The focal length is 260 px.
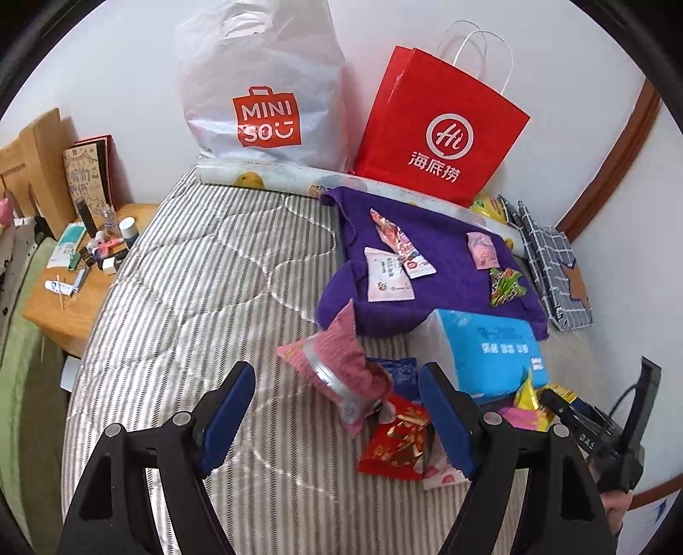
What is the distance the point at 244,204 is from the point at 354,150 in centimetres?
26.9

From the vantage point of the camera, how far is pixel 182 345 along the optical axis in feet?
0.648

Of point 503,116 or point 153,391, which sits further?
point 503,116

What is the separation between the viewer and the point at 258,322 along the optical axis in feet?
0.771

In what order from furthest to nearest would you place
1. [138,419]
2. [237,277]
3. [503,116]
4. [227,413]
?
[503,116]
[237,277]
[138,419]
[227,413]

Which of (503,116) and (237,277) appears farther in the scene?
(503,116)

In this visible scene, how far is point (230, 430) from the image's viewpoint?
79mm

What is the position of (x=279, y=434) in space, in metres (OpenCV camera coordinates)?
(-0.044, 0.106, 0.179)

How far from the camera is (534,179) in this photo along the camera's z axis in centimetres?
48.7

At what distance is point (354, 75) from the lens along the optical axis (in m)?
0.338

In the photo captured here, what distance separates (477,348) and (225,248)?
0.919 ft

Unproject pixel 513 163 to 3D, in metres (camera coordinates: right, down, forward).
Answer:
(0.420, -0.318, 0.461)

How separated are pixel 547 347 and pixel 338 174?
0.444 meters

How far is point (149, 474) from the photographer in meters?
0.124

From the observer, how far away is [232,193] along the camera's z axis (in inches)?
13.27

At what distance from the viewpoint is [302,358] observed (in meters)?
0.193

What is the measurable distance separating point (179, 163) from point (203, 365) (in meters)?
0.499
